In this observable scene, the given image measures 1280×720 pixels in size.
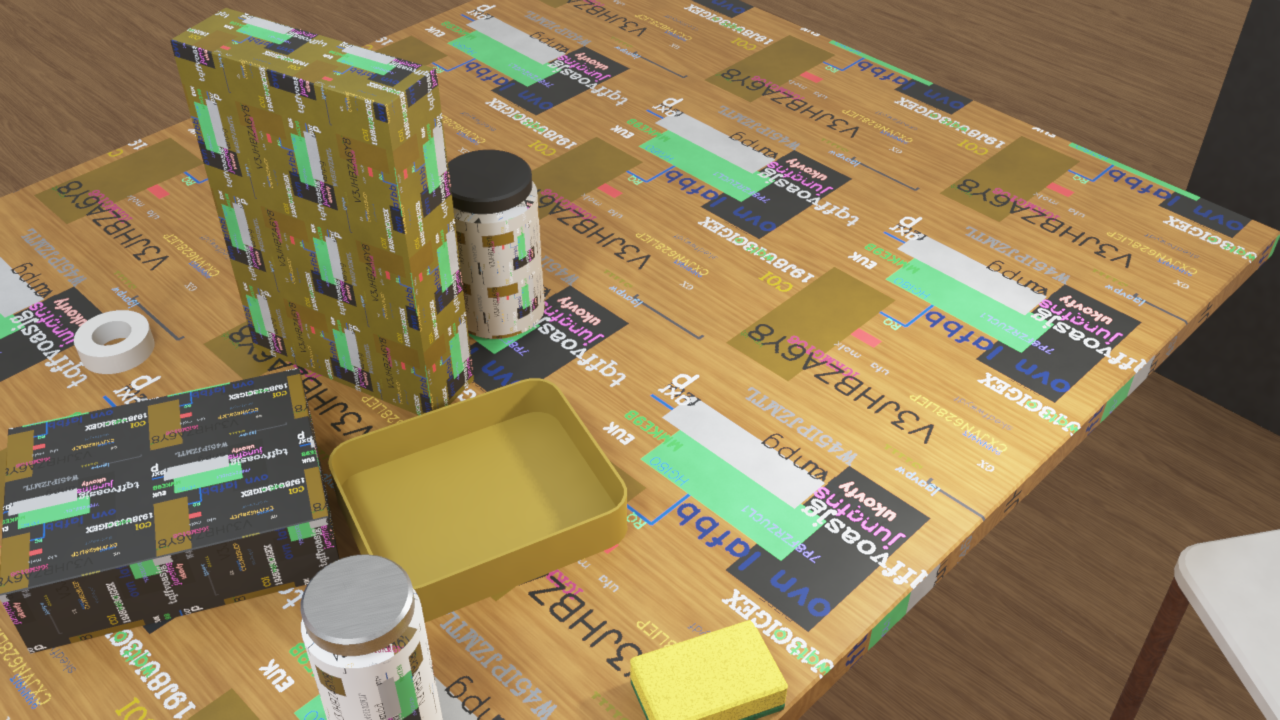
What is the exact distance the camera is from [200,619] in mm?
855

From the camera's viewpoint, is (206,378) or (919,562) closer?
(919,562)

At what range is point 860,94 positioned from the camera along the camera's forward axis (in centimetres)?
137.4

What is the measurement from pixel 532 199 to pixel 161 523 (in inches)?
14.65

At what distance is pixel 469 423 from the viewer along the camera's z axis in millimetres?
976

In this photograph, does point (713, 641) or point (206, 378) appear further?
point (206, 378)

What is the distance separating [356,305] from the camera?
0.953 metres

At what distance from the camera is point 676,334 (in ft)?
3.530

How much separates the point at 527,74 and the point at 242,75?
22.93 inches

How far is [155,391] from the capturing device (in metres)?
1.023

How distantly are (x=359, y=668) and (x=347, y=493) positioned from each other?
0.899 feet

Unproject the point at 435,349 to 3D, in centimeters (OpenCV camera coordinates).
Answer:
(-15.6, -0.8, 96.1)

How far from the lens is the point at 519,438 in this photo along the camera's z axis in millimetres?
979

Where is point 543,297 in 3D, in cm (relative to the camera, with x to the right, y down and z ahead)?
(-8.3, -5.4, 108.3)

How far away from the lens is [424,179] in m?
0.873

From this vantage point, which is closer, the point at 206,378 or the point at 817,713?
the point at 206,378

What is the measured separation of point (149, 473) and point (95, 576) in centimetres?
8.7

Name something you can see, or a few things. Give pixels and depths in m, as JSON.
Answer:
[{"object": "sponge", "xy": [710, 678], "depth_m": 0.790}, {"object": "jar", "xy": [497, 242], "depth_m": 0.997}]
